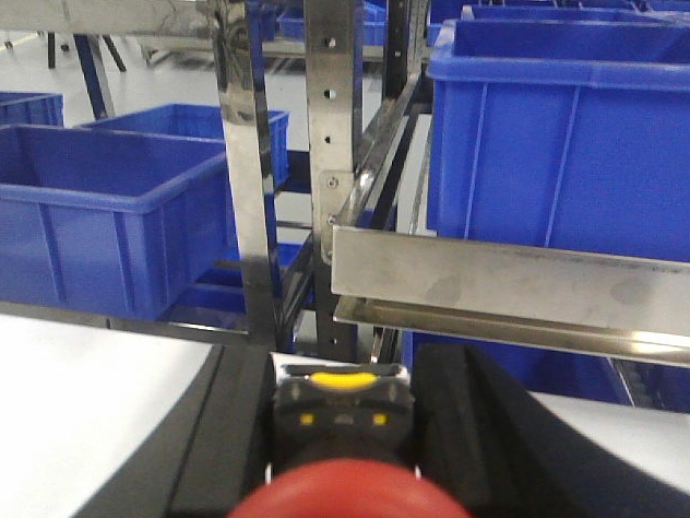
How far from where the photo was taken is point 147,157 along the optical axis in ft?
3.18

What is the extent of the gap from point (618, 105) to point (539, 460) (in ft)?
1.30

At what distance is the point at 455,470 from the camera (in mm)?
87

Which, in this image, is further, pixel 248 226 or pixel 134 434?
pixel 248 226

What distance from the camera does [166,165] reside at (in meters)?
0.97

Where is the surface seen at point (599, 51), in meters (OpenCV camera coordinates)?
(0.371, -0.302, 0.784)

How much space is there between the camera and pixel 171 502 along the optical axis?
72mm

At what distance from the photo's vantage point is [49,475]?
47.8 cm

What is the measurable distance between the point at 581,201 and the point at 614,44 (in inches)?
18.46

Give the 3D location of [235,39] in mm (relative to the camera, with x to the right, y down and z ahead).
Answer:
(-102, -204, 498)

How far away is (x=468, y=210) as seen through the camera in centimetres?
45.8

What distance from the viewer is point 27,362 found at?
23.16 inches

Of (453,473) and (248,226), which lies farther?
(248,226)

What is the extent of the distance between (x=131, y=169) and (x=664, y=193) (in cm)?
85.7

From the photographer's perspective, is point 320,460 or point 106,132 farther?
point 106,132

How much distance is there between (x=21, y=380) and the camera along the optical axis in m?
0.57

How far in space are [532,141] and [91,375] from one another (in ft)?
1.60

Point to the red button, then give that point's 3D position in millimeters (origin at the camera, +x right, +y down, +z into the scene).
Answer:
[346,492], at (0, 30, 72)
